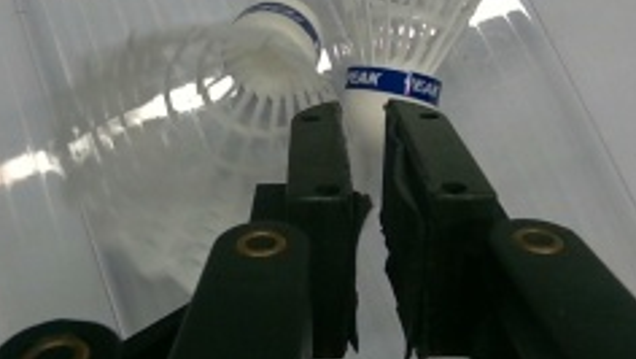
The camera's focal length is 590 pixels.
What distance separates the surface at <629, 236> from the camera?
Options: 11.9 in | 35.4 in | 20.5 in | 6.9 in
6.9 in
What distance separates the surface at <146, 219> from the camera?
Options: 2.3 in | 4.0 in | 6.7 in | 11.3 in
6.7 in
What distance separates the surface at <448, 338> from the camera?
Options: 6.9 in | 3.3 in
3.3 in
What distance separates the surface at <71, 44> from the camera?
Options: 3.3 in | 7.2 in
7.2 in
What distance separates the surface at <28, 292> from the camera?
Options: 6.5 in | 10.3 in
6.5 in
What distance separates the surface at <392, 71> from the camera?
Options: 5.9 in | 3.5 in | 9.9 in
5.9 in
